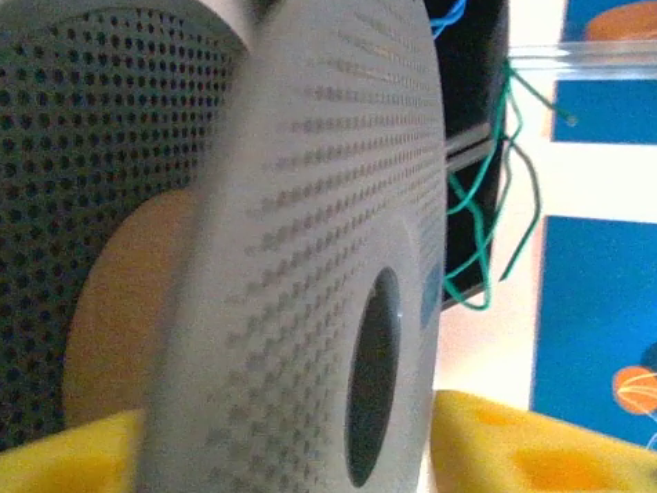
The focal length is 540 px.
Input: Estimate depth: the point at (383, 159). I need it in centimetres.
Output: 10.4 cm
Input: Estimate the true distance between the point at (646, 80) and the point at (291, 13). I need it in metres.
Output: 0.878 m
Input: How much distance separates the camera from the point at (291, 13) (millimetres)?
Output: 64 mm
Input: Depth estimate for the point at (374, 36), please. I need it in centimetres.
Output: 9.4 cm
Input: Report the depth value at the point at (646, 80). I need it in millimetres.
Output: 779 mm
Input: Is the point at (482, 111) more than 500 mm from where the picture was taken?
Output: nope
